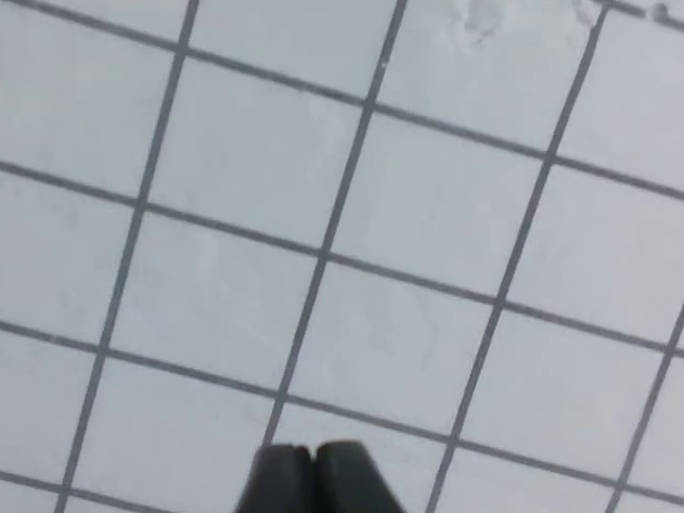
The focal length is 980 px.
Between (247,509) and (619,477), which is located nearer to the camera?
(247,509)

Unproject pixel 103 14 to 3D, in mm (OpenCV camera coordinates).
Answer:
(-58, -59, 236)

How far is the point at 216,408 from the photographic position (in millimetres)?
259

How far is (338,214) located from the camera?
0.832 feet

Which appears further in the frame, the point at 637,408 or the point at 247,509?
the point at 637,408

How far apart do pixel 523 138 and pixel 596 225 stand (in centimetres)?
3.1

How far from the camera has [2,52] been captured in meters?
0.235

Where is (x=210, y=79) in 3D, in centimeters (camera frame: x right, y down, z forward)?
(-3.3, -4.4, 24.3)

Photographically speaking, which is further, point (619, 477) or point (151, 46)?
point (619, 477)

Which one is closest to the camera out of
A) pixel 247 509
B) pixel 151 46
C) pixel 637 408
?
pixel 247 509

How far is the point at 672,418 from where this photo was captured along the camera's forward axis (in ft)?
0.906

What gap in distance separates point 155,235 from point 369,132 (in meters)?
0.060

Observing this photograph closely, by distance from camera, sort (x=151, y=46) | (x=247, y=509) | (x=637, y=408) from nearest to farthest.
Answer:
(x=247, y=509)
(x=151, y=46)
(x=637, y=408)

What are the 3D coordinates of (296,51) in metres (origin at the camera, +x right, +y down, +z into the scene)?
(-0.011, -0.051, 0.244)

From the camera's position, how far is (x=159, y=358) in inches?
10.03

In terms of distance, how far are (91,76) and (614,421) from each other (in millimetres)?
166

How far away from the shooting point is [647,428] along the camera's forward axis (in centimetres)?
27.6

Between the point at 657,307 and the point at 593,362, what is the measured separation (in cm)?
2.2

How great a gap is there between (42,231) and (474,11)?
0.398 feet

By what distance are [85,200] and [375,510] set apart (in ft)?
0.542

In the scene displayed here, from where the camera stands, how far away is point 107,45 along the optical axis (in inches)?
9.36

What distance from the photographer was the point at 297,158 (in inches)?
9.81

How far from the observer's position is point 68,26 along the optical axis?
0.773 feet
